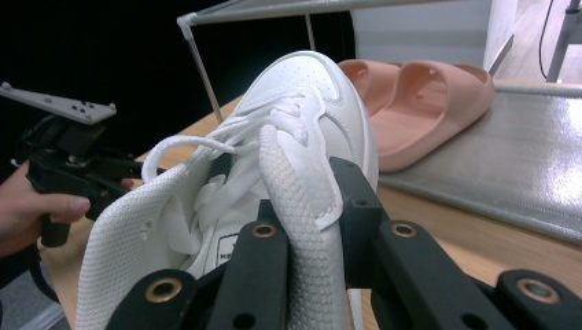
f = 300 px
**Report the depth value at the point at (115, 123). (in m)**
I'd say 1.09 m.

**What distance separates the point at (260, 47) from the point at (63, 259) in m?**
It comes to 1.25 m.

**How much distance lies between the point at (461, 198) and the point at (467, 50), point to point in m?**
About 1.56 m, straight-line.

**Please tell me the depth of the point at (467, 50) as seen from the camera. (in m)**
That's 1.51 m.

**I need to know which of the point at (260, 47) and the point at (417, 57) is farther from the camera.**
It would be the point at (417, 57).

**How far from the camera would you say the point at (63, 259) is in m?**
That's 0.35 m.

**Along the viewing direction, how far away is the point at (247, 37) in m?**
Estimated at 1.34 m.

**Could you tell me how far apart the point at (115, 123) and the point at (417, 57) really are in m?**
About 1.55 m, straight-line.

